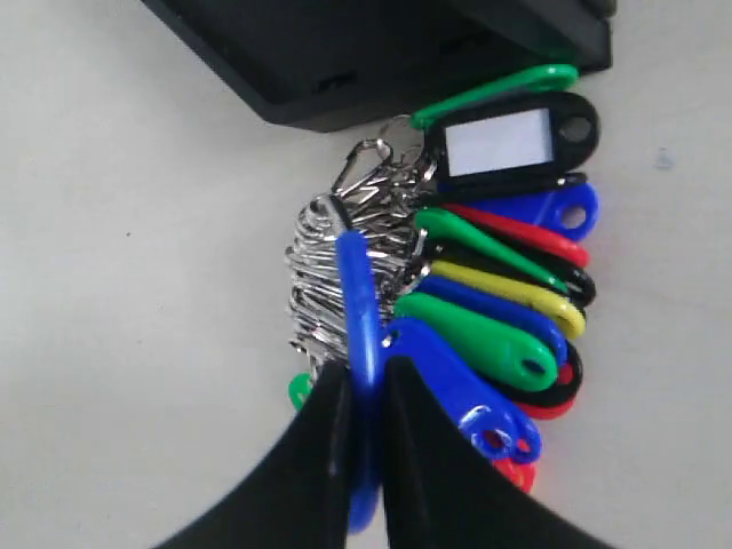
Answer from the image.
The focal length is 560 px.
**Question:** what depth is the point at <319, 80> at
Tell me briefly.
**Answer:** The point at <319, 80> has a depth from the camera of 7.2in.

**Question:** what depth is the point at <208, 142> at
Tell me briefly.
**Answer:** The point at <208, 142> has a depth from the camera of 9.9in.

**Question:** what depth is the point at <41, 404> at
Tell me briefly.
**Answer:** The point at <41, 404> has a depth from the camera of 14.4in.

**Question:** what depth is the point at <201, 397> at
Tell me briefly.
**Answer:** The point at <201, 397> has a depth from the camera of 10.3in.

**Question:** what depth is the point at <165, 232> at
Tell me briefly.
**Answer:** The point at <165, 232> has a depth from the camera of 10.8in.

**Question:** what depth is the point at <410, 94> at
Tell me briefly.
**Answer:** The point at <410, 94> has a depth from the camera of 6.5in.

